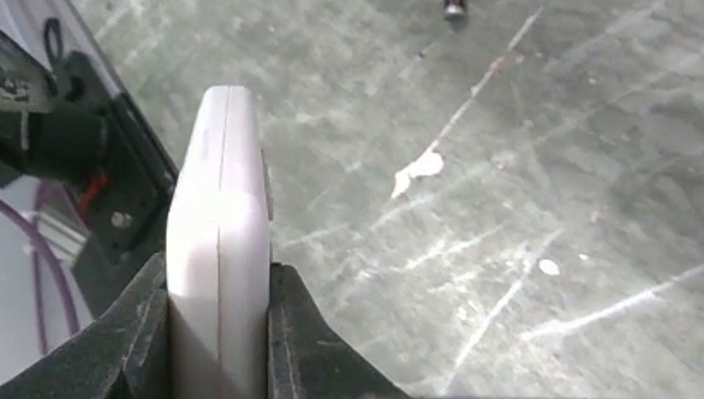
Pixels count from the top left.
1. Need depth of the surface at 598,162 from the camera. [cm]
about 32.6 centimetres
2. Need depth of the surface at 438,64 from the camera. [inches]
about 15.1 inches
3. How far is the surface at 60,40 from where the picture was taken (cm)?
about 63.4 centimetres
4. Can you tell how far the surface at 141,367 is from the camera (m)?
about 0.088 metres
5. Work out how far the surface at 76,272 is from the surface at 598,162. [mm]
about 400 millimetres
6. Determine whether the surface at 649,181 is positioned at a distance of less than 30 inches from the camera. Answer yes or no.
yes
